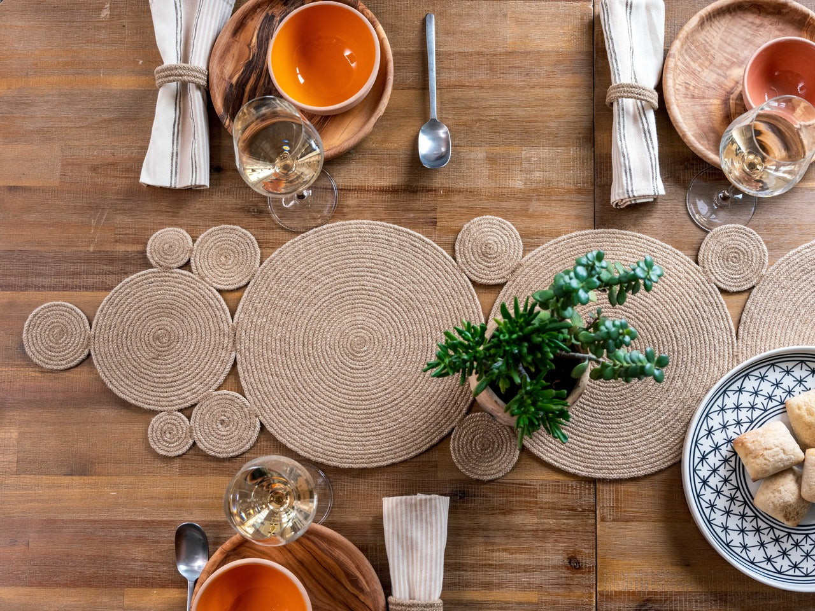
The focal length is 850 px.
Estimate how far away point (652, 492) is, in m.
0.972
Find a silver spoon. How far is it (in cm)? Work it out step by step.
Pixel: (433, 127)
Opposite edges: (430, 13), (435, 166)
Apparent size = sqrt((435 - 430)^2 + (166 - 13)^2) = 153 px
Real size ≈ 18.0 cm
Distance = focal length * real size / apparent size = 850 * 18.0 / 153 = 100.0 cm
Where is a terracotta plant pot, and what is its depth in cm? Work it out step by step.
Pixel: (500, 405)
Opposite edges: (470, 389), (584, 389)
Apparent size = 584 - 470 = 114 px
Real size ≈ 11.5 cm
Distance = focal length * real size / apparent size = 850 * 11.5 / 114 = 85.7 cm
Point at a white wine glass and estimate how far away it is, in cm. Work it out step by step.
Pixel: (284, 162)
Opposite edges: (250, 100), (317, 226)
Apparent size = sqrt((317 - 250)^2 + (226 - 100)^2) = 143 px
Real size ≈ 15.7 cm
Distance = focal length * real size / apparent size = 850 * 15.7 / 143 = 93.3 cm
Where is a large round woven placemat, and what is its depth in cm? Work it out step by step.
Pixel: (661, 325)
Opposite edges: (629, 477), (642, 235)
Apparent size = sqrt((642 - 629)^2 + (477 - 235)^2) = 242 px
Real size ≈ 27.8 cm
Distance = focal length * real size / apparent size = 850 * 27.8 / 242 = 97.6 cm
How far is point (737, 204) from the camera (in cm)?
99.9
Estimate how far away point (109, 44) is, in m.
1.033
